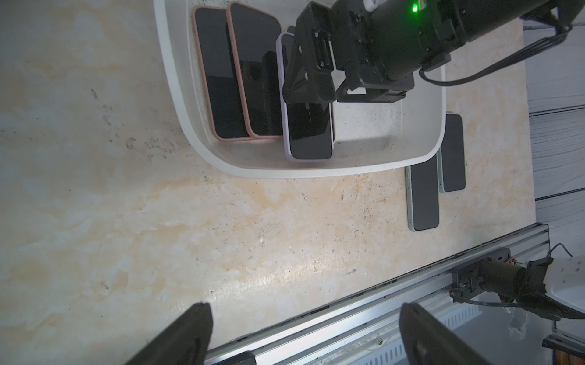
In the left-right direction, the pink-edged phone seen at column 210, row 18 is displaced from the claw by 103 millimetres left.
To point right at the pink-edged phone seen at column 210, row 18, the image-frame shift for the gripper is up.
